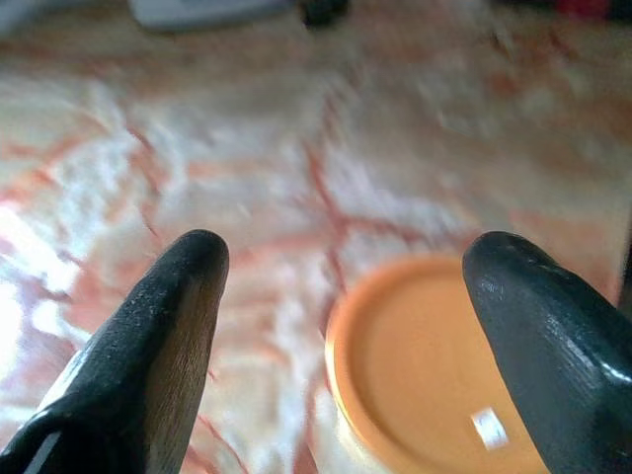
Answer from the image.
The z-distance from the camera to pixel (528,68) is 49.1 cm.
The actual distance between pixel (449,370) and pixel (569,197) is close to 23.2 cm.
Measured in 3D, the distance from pixel (192,193) to pixel (209,237) is 28.5 cm.
A string stretched from pixel (528,68) to pixel (485,213) would measure 26.9 cm.
Pixel (449,370) lies at roughly 20.3 cm from the camera.
